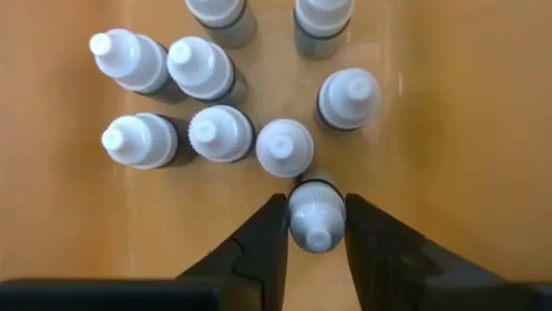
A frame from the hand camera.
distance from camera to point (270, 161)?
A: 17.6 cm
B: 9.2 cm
B
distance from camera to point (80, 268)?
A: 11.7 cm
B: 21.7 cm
A
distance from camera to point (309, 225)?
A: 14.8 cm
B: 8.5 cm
B
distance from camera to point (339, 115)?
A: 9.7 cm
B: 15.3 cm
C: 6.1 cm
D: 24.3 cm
A
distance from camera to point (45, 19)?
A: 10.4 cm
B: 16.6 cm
A
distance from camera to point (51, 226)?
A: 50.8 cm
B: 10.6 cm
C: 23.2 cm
B
